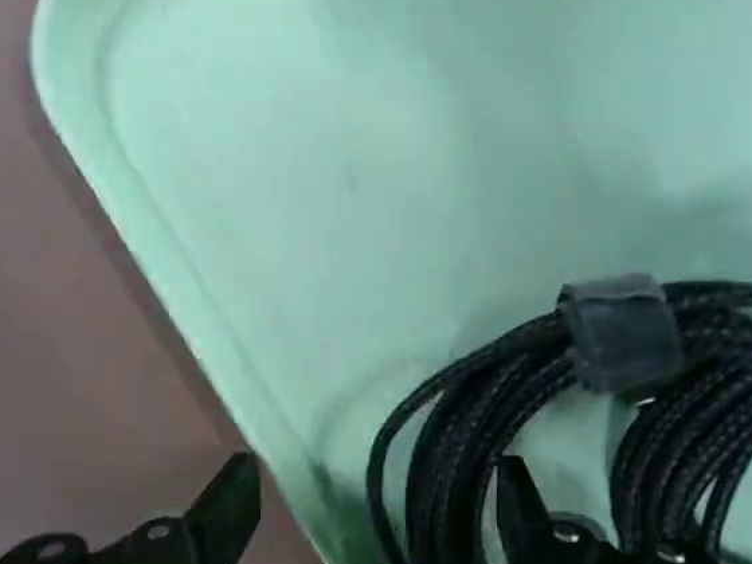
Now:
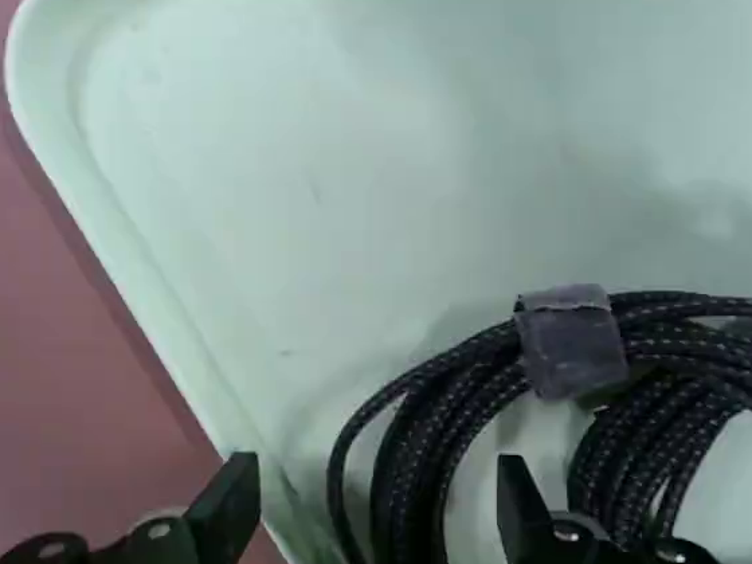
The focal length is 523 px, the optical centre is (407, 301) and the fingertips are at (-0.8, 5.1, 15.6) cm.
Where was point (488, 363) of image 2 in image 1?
[534, 355]
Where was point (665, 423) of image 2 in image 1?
[717, 417]
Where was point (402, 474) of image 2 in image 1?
[442, 471]
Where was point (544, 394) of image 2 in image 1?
[593, 386]
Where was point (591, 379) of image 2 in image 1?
[645, 370]
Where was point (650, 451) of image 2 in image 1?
[701, 446]
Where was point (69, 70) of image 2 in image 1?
[94, 58]
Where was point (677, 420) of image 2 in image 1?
[730, 414]
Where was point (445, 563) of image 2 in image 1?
[482, 561]
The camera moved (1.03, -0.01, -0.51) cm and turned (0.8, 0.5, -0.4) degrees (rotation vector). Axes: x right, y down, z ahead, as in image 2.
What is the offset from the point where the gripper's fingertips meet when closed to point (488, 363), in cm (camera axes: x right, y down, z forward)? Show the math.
Match in image 1: (534, 355)
Lens distortion: small
Corrected for the turn = (534, 355) rotated by (-0.8, -0.5, 0.4) degrees = (529, 363)
Shift in x = 529 - 488 = 41 px
Pixels from centre = 529 - 407 = 122 px
Depth = (focal length * move right - pixels from centre * move ahead) / shift = (523 * 1.03 - 122 * (-0.51)) / 41 = (538.69 - (-62.22)) / 41 = 600.91 / 41 = 14.7 cm
Right of the camera = (x - centre x) * depth / focal length = (488 - 407) * 14.7 / 523 = 2.3 cm
Down from the camera = (y - centre y) * depth / focal length = (363 - 301) * 14.7 / 523 = 1.7 cm
Offset = (right, down, depth) - fingertips = (2.3, 1.7, 14.7) - (-0.8, 5.1, 15.6) = (3.1, -3.4, -0.9) cm
Would the fingertips close on that exact spot? no
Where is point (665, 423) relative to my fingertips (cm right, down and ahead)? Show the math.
Match in image 1: (717, 417)
Lens distortion: small
Corrected for the turn = (717, 417) rotated by (-0.8, -0.5, 0.4) degrees = (711, 426)
Shift in x = 711 - 665 = 46 px
Pixels from centre = 711 - 407 = 304 px
Depth = (focal length * move right - pixels from centre * move ahead) / shift = (523 * 1.03 - 304 * (-0.51)) / 46 = (538.69 - (-155.04)) / 46 = 693.73 / 46 = 15.1 cm
Right of the camera = (x - centre x) * depth / focal length = (665 - 407) * 15.1 / 523 = 7.4 cm
Down from the camera = (y - centre y) * depth / focal length = (423 - 301) * 15.1 / 523 = 3.5 cm
Offset = (right, down, depth) - fingertips = (7.4, 3.5, 15.1) - (-0.8, 5.1, 15.6) = (8.2, -1.6, -0.5) cm
Would the fingertips close on that exact spot? no
